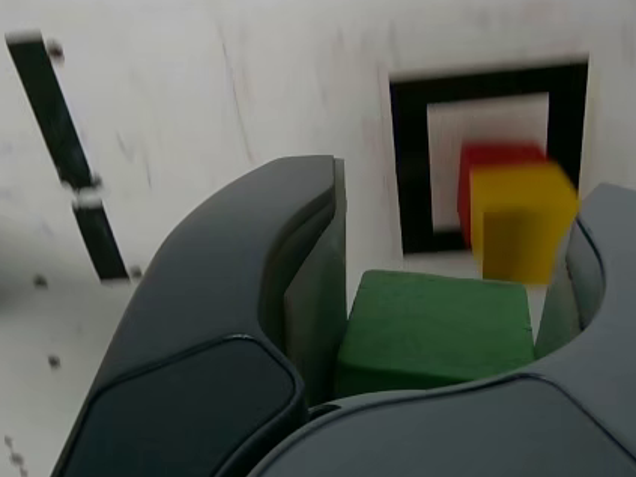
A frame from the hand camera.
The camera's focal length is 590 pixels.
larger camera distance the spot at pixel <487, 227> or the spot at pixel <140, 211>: The spot at pixel <140, 211>
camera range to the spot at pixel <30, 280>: 36.7 centimeters
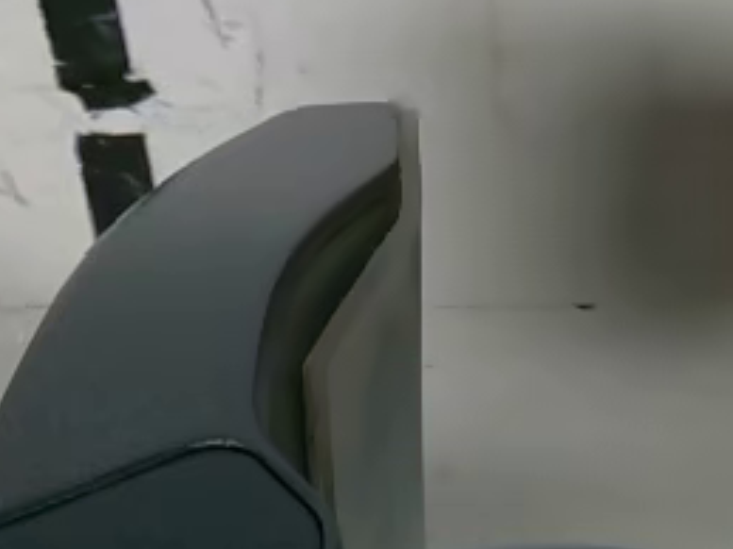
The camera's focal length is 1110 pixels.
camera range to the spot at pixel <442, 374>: 32.4 centimeters
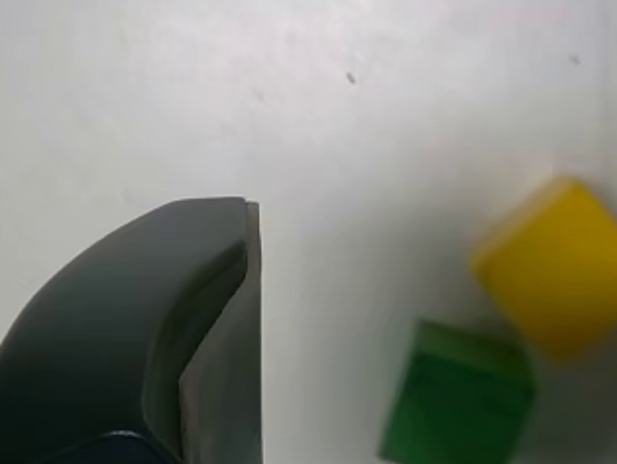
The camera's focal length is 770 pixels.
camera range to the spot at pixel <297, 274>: 28.3 centimeters
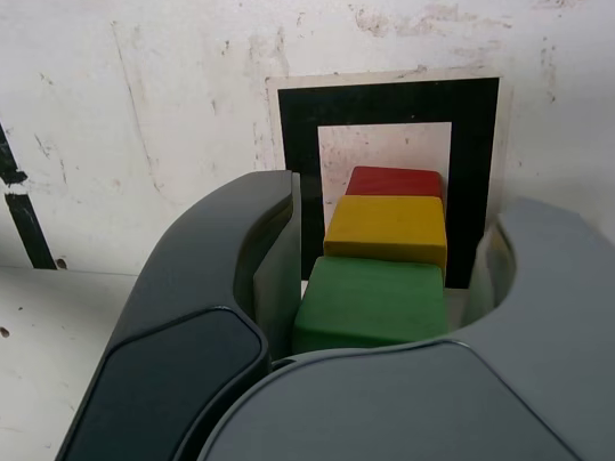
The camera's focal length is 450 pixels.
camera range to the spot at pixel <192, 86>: 21.8 centimeters
